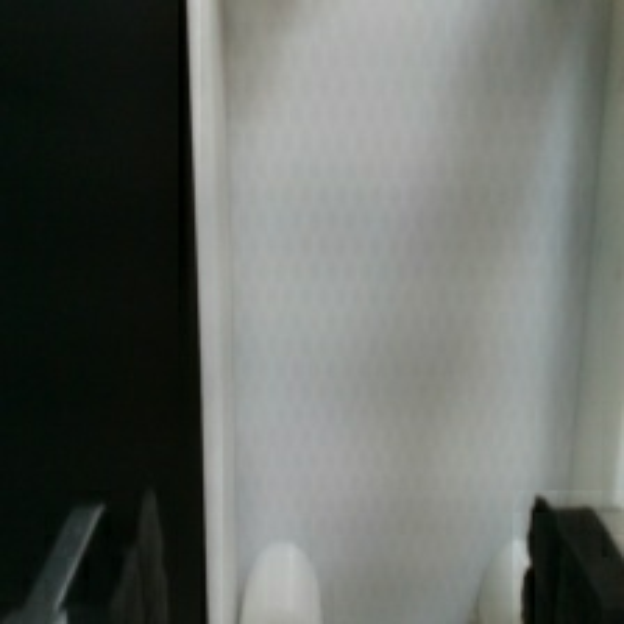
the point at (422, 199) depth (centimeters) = 16.6
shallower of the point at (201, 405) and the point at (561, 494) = point at (201, 405)
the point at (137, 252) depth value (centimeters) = 16.9
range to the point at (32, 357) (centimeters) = 17.4
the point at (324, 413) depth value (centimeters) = 17.7
